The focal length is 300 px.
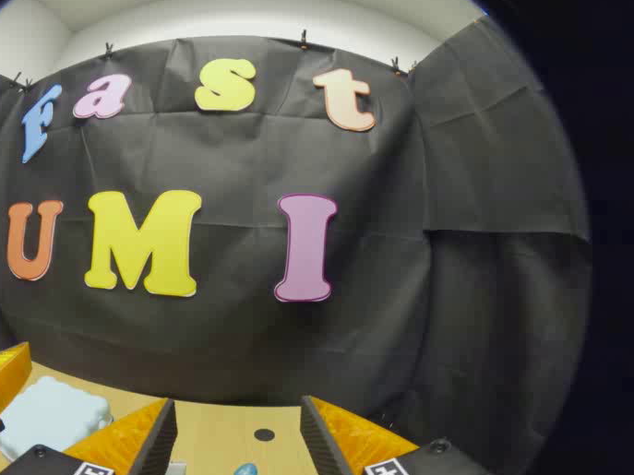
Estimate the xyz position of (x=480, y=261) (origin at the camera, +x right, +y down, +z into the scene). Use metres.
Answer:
(0.513, 0.062, 0.794)

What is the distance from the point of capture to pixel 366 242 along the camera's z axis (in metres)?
0.87

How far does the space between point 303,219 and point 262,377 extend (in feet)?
1.75

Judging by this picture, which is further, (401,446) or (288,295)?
(288,295)

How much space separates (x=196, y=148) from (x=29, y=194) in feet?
2.17

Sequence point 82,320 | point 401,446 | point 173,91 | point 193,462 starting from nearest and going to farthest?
1. point 401,446
2. point 193,462
3. point 82,320
4. point 173,91

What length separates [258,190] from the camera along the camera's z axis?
0.79 meters

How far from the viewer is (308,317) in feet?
2.59

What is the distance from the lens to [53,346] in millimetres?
593

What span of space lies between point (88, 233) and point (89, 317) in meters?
0.30

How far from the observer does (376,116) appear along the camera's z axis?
0.94 meters

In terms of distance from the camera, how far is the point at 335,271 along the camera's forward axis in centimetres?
82.2

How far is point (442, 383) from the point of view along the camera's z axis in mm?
784

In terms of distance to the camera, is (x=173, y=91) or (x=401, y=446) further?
(x=173, y=91)

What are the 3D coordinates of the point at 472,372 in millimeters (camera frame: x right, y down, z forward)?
(514, 426, 709)

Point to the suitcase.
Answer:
(51,416)

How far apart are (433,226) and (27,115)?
1685mm

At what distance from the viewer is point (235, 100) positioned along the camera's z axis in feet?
2.71
